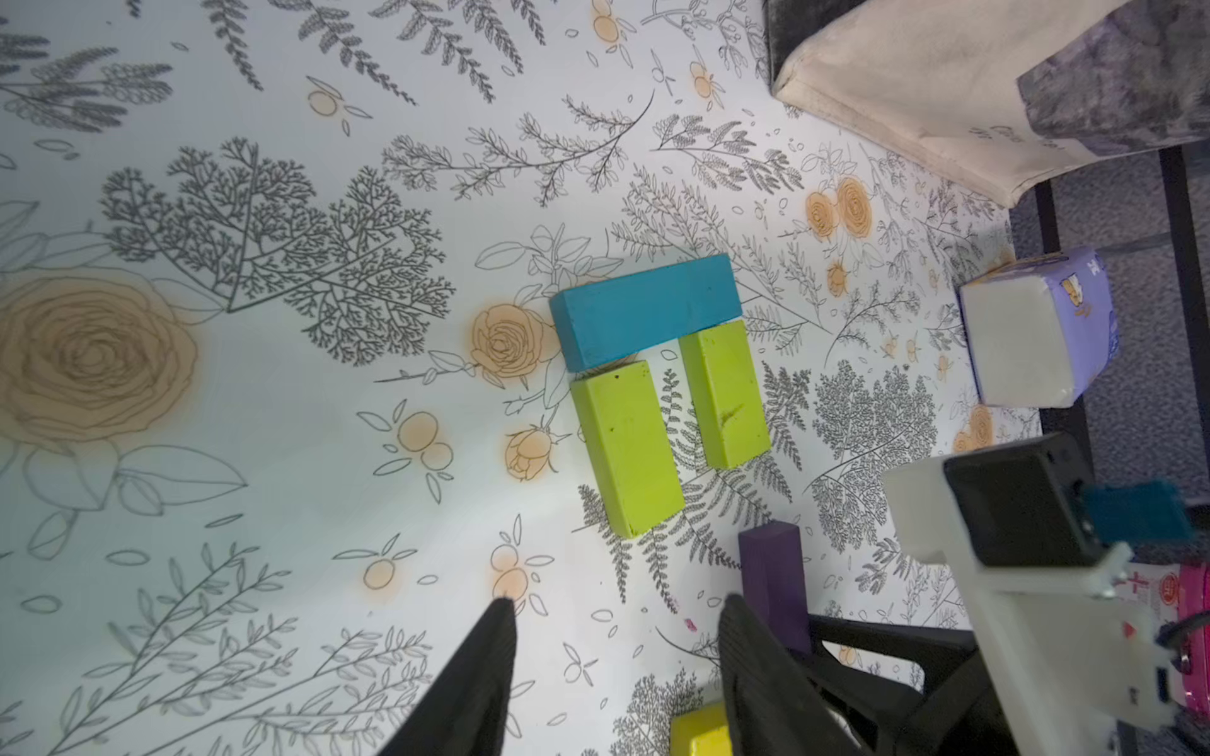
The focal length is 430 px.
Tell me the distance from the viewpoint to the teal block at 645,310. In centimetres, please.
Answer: 17.4 centimetres
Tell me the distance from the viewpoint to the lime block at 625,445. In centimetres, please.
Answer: 16.3 centimetres
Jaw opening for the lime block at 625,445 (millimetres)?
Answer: 33 millimetres
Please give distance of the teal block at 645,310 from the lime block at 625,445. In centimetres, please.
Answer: 5.1 centimetres
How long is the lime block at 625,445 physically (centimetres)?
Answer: 6.0 centimetres
